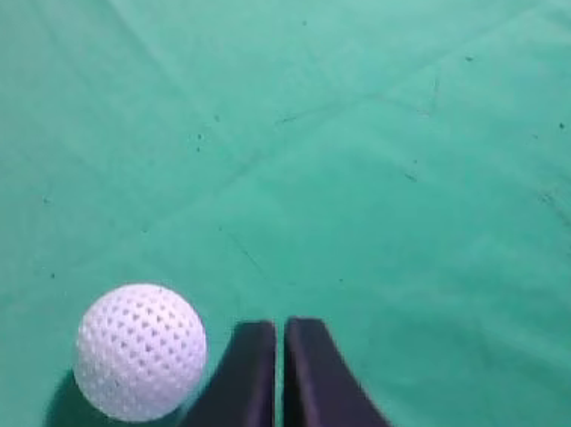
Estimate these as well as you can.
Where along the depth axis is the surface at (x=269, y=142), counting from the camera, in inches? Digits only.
12.0
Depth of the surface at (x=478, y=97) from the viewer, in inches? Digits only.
13.7
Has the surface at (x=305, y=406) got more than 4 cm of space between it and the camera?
Yes
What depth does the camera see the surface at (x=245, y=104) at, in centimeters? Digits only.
31.0
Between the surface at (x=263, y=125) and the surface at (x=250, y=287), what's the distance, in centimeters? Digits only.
7.2
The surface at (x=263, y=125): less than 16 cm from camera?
No
